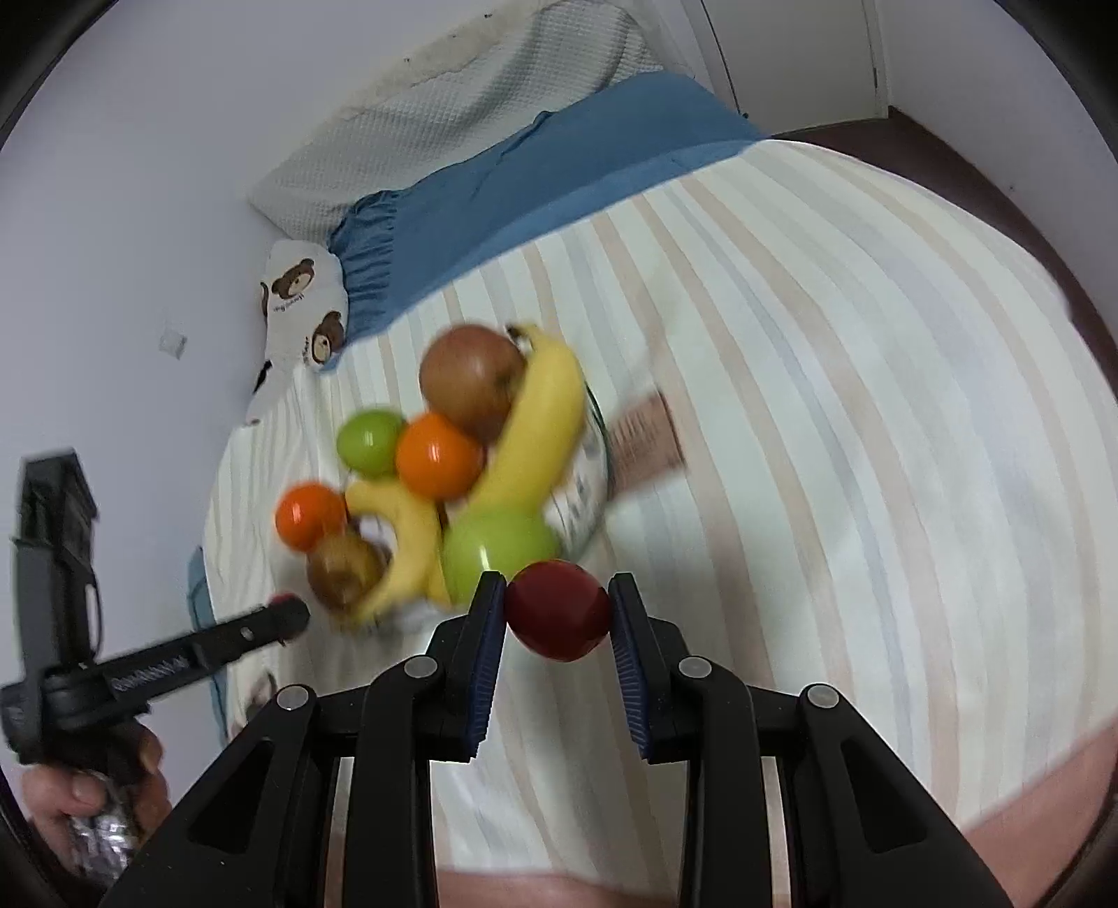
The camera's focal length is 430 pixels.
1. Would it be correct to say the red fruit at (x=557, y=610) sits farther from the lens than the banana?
no
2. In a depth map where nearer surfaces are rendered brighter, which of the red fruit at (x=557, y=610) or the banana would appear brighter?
the red fruit
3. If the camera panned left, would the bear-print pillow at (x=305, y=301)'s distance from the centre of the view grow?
no
